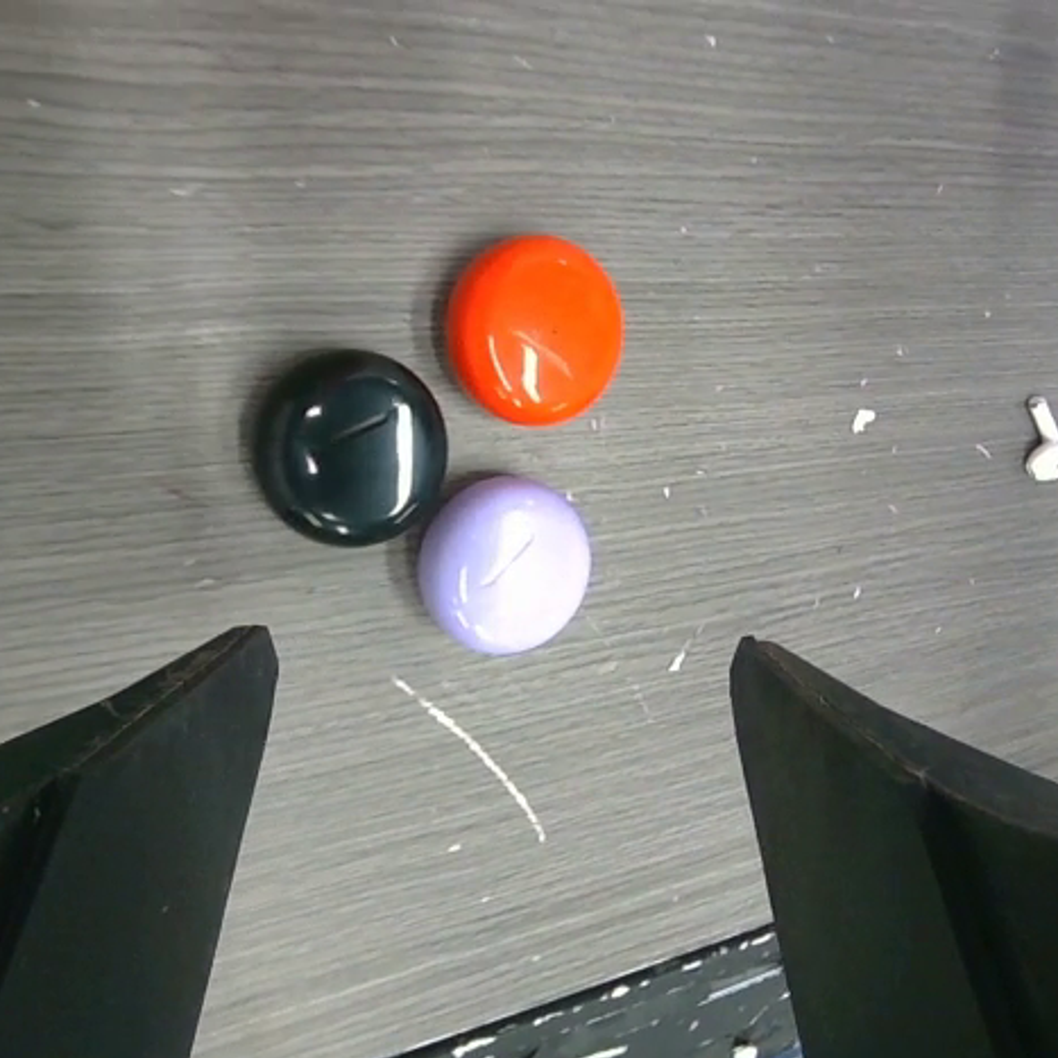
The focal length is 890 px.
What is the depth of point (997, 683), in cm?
36.7
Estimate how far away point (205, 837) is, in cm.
11.6
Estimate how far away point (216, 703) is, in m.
0.121
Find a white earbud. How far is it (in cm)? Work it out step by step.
Location: (1052, 458)
Opposite edges: (1051, 415), (1051, 481)
Span in the image = 481 - 415 = 66 px
Actual span ≈ 2.5 cm
Distance = focal length · actual span / span in the image = 890 · 2.5 / 66 = 33.7 cm
